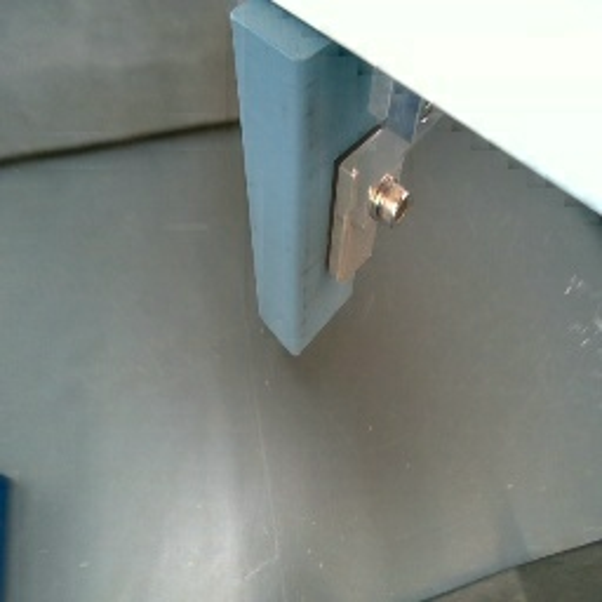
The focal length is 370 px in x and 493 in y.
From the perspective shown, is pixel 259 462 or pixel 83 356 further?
pixel 83 356

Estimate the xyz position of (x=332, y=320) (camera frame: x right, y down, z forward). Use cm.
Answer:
(2.3, 0.8, 21.5)

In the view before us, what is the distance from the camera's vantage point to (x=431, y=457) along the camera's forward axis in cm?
18.4

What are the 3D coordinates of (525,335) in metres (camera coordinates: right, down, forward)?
(0.136, 0.014, 0.214)

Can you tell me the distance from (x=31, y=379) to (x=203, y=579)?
0.404 feet

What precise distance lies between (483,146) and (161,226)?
0.243m

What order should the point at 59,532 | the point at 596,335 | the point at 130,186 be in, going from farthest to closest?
the point at 130,186 > the point at 596,335 > the point at 59,532

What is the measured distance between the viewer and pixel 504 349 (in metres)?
0.210

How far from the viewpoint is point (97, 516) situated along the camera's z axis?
0.556 ft

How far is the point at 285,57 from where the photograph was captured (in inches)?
3.58

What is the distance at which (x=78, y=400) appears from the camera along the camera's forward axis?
0.192 meters

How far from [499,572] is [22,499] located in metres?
0.219

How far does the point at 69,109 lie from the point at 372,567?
28.6cm

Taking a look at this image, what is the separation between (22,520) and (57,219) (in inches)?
5.59

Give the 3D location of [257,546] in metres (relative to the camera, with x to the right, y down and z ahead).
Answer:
(-0.017, 0.083, 0.166)

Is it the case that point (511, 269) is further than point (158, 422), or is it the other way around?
point (511, 269)

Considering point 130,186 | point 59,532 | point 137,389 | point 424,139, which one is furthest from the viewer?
point 424,139

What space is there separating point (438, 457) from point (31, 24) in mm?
319

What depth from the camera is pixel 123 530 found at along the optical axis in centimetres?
16.7

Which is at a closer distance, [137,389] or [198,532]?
[198,532]

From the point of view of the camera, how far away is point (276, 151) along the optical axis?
11.0cm

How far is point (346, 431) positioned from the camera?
7.43 inches

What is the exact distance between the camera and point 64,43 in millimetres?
246
